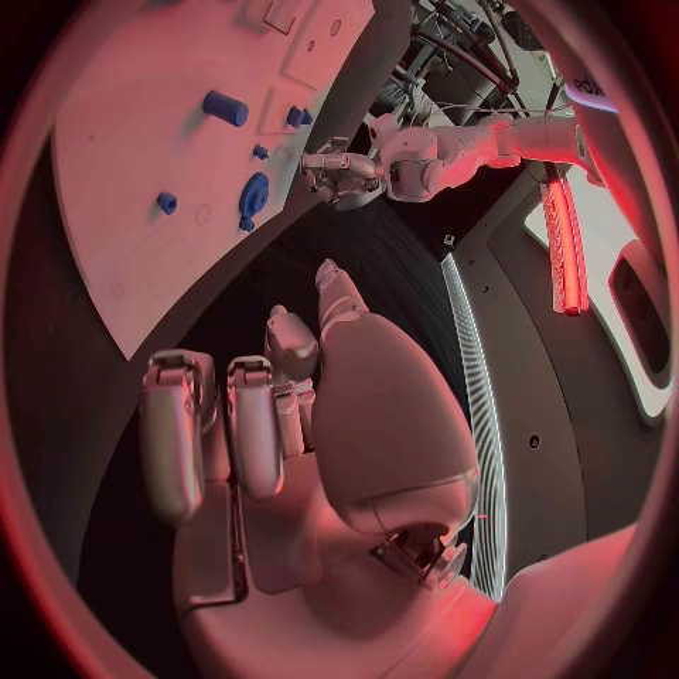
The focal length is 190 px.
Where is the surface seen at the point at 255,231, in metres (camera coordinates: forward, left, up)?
(0.355, 0.164, 0.181)

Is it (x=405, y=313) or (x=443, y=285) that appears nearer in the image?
(x=405, y=313)

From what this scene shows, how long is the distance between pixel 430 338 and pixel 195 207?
5.565ft

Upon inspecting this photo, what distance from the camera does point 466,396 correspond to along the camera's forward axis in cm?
161.0

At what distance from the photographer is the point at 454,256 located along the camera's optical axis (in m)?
2.666

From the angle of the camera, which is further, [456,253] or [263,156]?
[456,253]

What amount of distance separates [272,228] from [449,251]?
3.306 metres

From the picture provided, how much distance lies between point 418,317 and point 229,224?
1548 millimetres

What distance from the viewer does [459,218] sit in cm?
241.1

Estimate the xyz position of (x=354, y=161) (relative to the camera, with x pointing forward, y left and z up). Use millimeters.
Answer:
(255, -33, 228)

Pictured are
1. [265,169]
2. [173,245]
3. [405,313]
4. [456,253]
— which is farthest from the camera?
[456,253]

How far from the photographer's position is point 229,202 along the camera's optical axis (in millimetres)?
214

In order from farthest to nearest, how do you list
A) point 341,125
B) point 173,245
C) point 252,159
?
point 341,125
point 252,159
point 173,245

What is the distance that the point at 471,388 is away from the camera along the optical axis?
1.675 m

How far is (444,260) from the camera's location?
2.848m

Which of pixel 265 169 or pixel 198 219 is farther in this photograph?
pixel 265 169

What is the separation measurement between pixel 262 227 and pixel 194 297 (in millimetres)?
200

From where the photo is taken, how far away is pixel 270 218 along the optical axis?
384 mm

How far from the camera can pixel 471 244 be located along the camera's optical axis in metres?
2.388

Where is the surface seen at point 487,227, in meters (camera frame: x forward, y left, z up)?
(2.176, -2.371, 1.383)

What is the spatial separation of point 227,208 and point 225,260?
0.105 m

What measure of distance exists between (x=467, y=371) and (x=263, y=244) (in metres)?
2.204

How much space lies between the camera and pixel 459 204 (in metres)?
2.255
